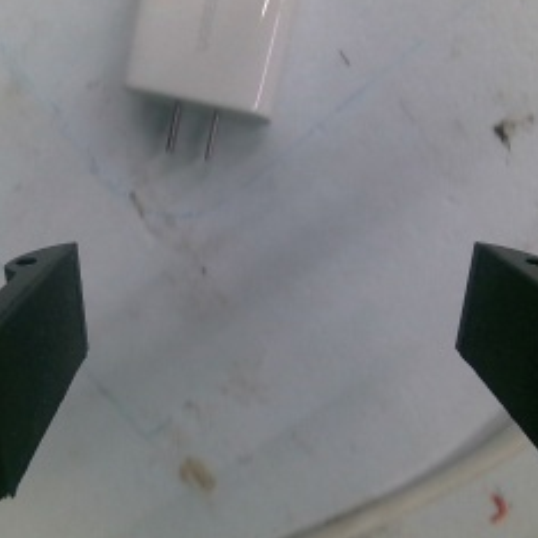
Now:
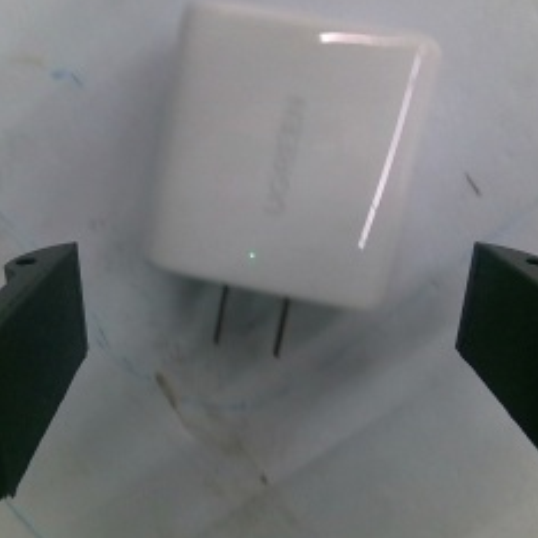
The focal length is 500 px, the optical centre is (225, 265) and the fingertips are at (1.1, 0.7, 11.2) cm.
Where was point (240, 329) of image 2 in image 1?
[188, 157]
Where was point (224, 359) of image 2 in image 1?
[177, 179]
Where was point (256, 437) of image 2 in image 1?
[198, 239]
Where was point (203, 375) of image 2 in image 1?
[162, 192]
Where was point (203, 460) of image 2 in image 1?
[162, 258]
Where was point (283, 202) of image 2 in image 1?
[208, 42]
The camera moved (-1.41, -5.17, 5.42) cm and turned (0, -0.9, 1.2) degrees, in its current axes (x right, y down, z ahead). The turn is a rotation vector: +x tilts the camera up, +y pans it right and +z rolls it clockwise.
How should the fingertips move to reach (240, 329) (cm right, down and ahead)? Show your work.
Match in image 1: (188, 157)
Lens distortion: small
Without the rotation = (188, 157) rotated by (0, 0.9, -1.2) degrees = (194, 158)
Shift in y = 158 − 329 = -171 px
Pixels from centre = 158 − 265 = -107 px
Depth = (focal length × move down − pixels from centre × move ahead) / shift = (500 × (-5.17) − (-107) × 5.42) / (-171) = (-2585 − (-579.94)) / (-171) = -2005.06 / (-171) = 11.7 cm
Right of the camera = (x − centre x) × depth / focal length = (240 − 225) × 11.7 / 500 = 0.4 cm
Down from the camera = (y − centre y) × depth / focal length = (329 − 265) × 11.7 / 500 = 1.5 cm
Offset = (right, down, depth) − fingertips = (0.4, 1.5, 11.7) − (1.1, 0.7, 11.2) = (-0.7, 0.8, 0.5) cm
Between the fingers? yes
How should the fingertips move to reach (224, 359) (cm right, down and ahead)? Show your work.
Match in image 1: (177, 179)
Lens distortion: small
Without the rotation = (177, 179) rotated by (0, 0.9, -1.2) degrees = (183, 180)
Shift in y = 180 − 359 = -179 px
Pixels from centre = 180 − 265 = -85 px
Depth = (focal length × move down − pixels from centre × move ahead) / shift = (500 × (-5.17) − (-85) × 5.42) / (-179) = (-2585 − (-460.7)) / (-179) = -2124.3 / (-179) = 11.9 cm
Right of the camera = (x − centre x) × depth / focal length = (224 − 225) × 11.9 / 500 = 0.0 cm
Down from the camera = (y − centre y) × depth / focal length = (359 − 265) × 11.9 / 500 = 2.2 cm
Offset = (right, down, depth) − fingertips = (0.0, 2.2, 11.9) − (1.1, 0.7, 11.2) = (-1.1, 1.5, 0.7) cm
Between the fingers? maybe
